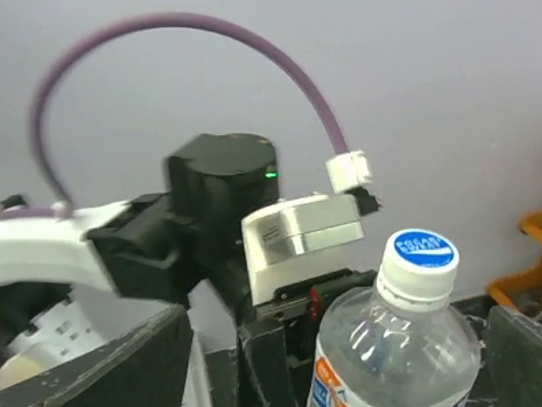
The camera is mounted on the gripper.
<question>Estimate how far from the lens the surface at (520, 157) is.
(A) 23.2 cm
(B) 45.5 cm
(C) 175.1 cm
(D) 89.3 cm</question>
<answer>D</answer>
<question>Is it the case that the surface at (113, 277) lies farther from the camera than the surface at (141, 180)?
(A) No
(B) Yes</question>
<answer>A</answer>
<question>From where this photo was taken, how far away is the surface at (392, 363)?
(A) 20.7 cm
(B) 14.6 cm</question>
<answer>A</answer>
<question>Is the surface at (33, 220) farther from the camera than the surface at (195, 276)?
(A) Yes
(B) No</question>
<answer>A</answer>
